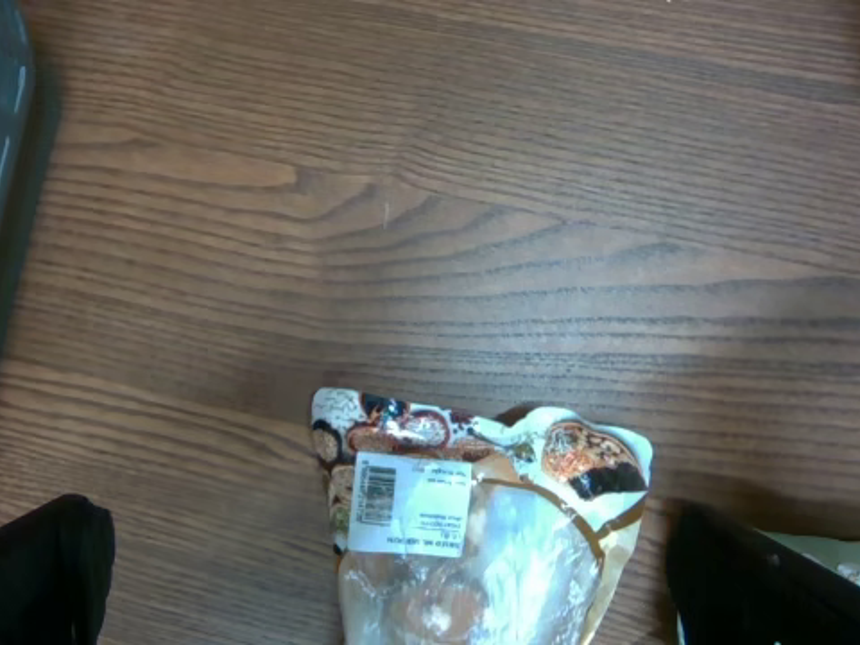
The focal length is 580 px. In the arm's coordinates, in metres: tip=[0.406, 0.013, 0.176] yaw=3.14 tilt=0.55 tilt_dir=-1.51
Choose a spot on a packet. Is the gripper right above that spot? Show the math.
Packet: at (484, 509)
Where the gripper would land: (394, 435)
Gap right in the picture ≈ 0.038 m
Gap up in the picture ≈ -0.031 m
Picture right, in the arm's axes = (cos(yaw), sin(yaw)) = (cos(3.14), sin(3.14)) = (-1.000, 0.002)
Picture up, in the arm's axes = (-sin(yaw), cos(yaw)) = (-0.002, -1.000)
Move = gap right × picture right + gap up × picture up = 0.038 × (-1.000, 0.002) + (-0.031) × (-0.002, -1.000) = (-0.038, 0.031) m
New position = tip + move = (0.406, 0.013) + (-0.038, 0.031) = (0.368, 0.044) m
Length of the move = √((-0.038)² + 0.031²) = 0.049 m
Lined up (within 0.02 m)? 0.049 ≥ 0.02, so no
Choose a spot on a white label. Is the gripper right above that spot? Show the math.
White label: at (409, 491)
Where the gripper would land: (394, 435)
Gap right in the picture ≈ 0.006 m
Gap up in the picture ≈ -0.022 m
Picture right, in the arm's axes = (cos(yaw), sin(yaw)) = (cos(3.14), sin(3.14)) = (-1.000, 0.002)
Picture up, in the arm's axes = (-sin(yaw), cos(yaw)) = (-0.002, -1.000)
Move = gap right × picture right + gap up × picture up = 0.006 × (-1.000, 0.002) + (-0.022) × (-0.002, -1.000) = (-0.006, 0.022) m
New position = tip + move = (0.406, 0.013) + (-0.006, 0.022) = (0.400, 0.035) m
Length of the move = √((-0.006)² + 0.022²) = 0.023 m
Lined up (within 0.02 m)? 0.023 ≥ 0.02, so no
